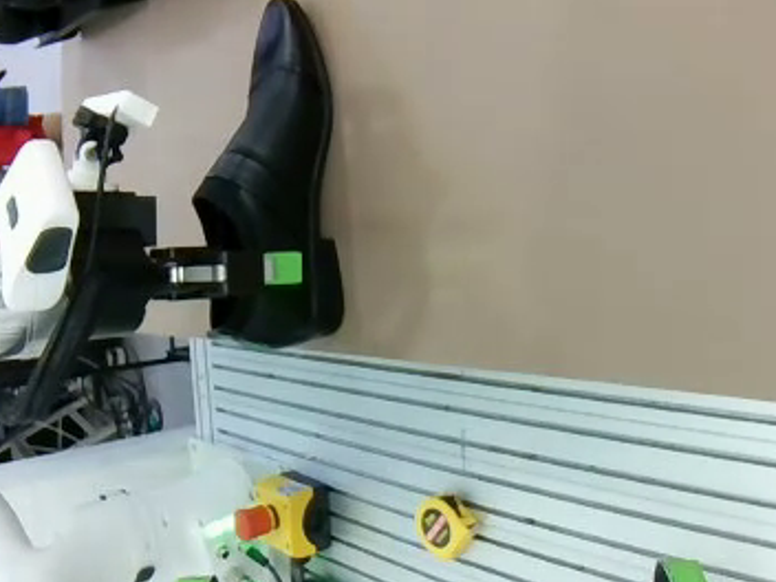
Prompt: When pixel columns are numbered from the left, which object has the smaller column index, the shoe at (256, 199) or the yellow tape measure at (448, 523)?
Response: The shoe

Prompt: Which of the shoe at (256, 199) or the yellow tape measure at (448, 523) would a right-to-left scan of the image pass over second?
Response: The shoe

